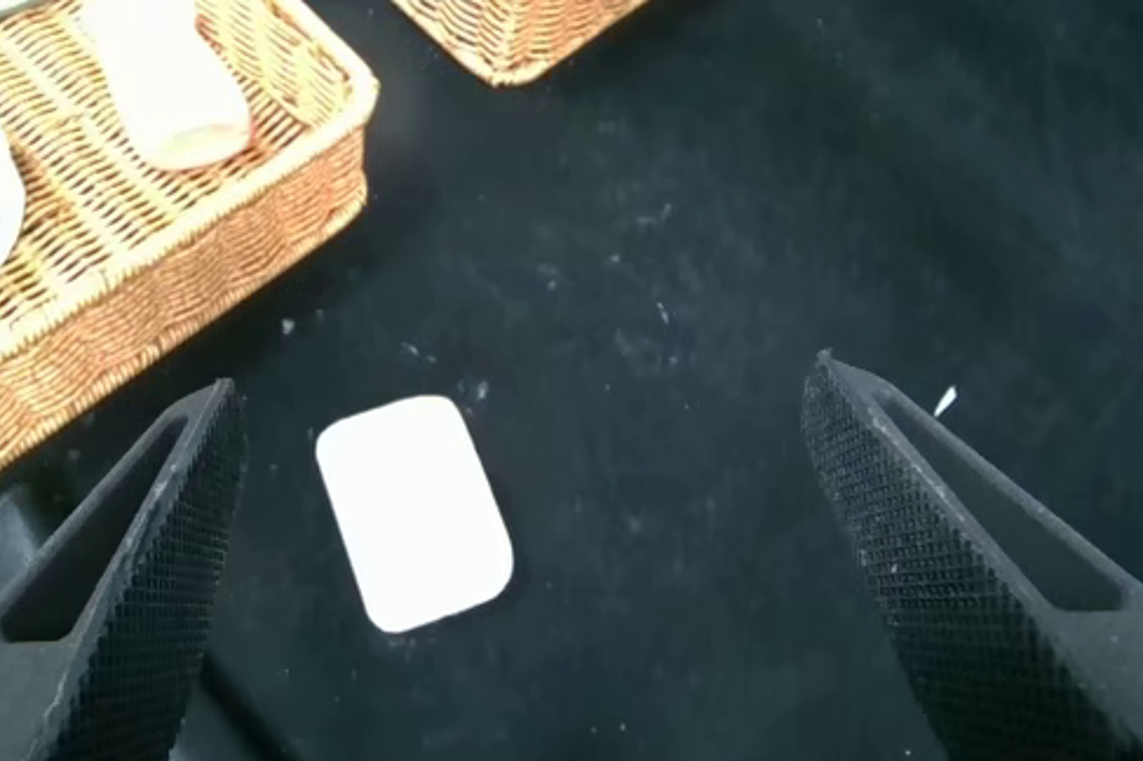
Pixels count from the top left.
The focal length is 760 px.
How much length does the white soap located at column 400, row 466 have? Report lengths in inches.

Somewhere around 3.4 inches.

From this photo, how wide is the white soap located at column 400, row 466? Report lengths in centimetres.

5.9 centimetres, roughly.

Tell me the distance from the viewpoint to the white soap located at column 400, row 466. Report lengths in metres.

Estimated at 0.297 metres.

